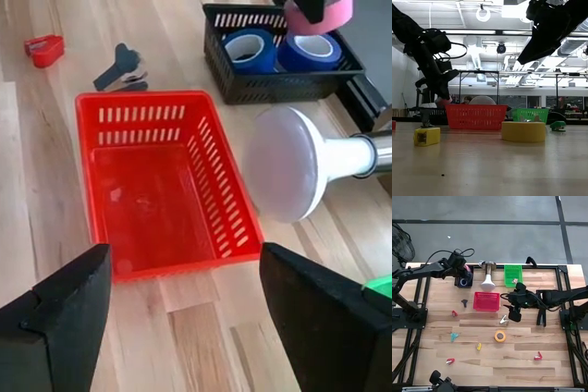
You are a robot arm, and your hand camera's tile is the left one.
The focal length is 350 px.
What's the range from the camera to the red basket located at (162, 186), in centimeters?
31.4 cm

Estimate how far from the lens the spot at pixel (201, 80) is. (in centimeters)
40.0 cm

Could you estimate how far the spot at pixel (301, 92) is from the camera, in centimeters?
39.9 cm

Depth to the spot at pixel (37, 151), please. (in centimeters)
29.8 cm

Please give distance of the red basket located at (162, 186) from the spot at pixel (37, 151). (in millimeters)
115 mm

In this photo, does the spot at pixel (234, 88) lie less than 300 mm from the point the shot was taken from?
No

